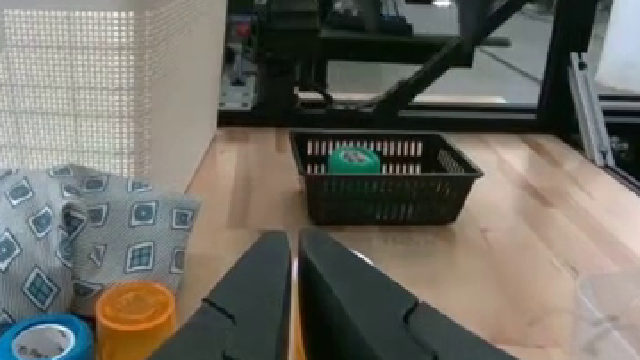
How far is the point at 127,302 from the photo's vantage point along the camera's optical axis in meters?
0.292

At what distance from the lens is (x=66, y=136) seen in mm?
387

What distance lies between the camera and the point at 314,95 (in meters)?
0.823

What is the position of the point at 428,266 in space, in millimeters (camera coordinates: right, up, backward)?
(84, -68, -477)

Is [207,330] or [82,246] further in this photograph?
[82,246]

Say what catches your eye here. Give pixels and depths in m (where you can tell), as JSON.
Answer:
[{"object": "black basket", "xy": [384, 173]}, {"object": "green roll", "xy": [353, 157], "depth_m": 0.531}]

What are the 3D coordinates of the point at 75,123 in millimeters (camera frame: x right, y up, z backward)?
(-170, 39, -383)

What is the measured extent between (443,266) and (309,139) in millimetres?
202

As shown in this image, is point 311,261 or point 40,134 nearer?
point 311,261

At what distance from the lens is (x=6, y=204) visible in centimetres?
32.7

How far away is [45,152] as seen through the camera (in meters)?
0.391

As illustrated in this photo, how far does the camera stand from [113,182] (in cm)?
34.5

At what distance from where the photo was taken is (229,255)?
18.58 inches

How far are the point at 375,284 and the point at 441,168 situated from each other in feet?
1.671

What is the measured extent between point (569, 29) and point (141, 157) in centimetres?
60.7

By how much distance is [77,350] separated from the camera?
0.915 feet

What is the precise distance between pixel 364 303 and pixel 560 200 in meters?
0.589

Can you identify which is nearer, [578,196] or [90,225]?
[90,225]
